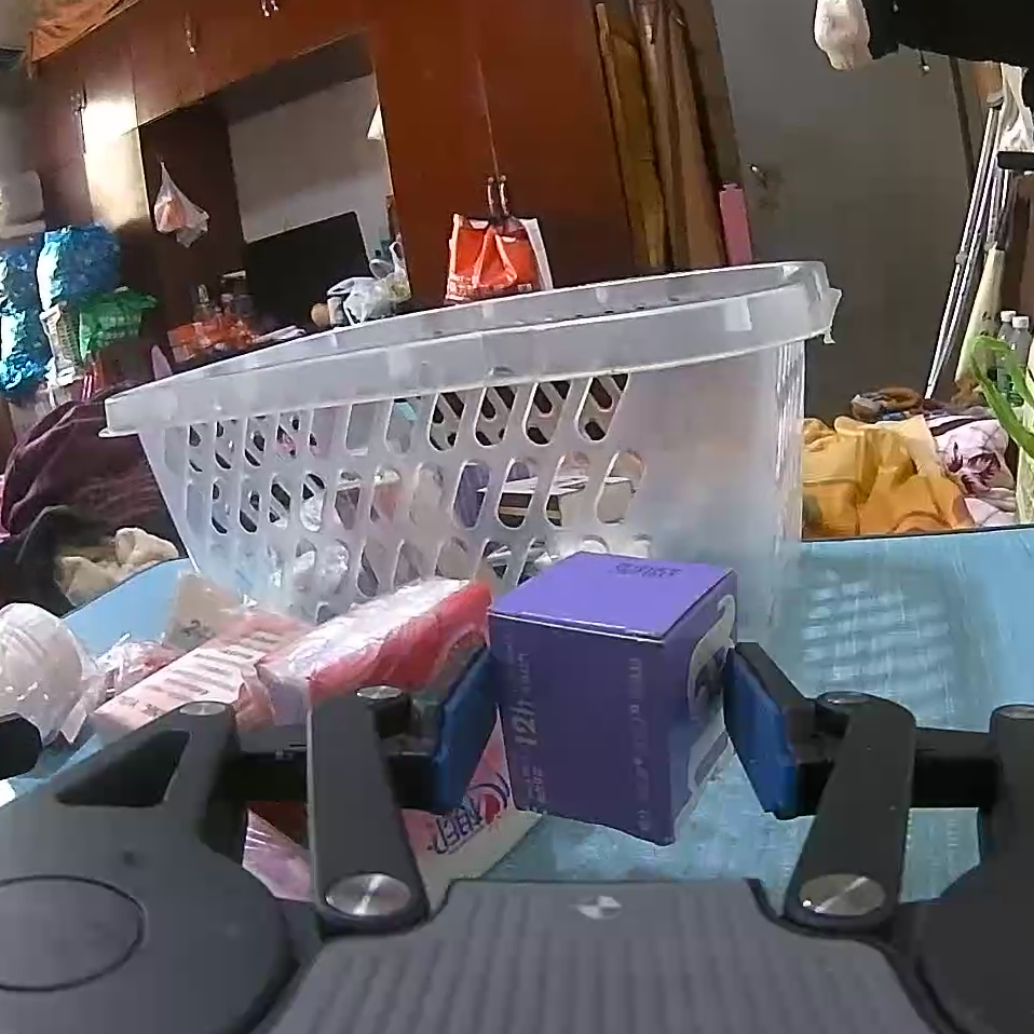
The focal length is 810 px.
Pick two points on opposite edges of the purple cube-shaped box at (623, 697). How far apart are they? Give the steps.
Physical size ≈ 3.7 cm
Endpoints: (497, 684), (718, 708)
Size in pixels = √((718 − 497)² + (708 − 684)²) = 222 px
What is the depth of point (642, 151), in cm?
244.9
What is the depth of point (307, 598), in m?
0.293
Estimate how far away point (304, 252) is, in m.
2.924
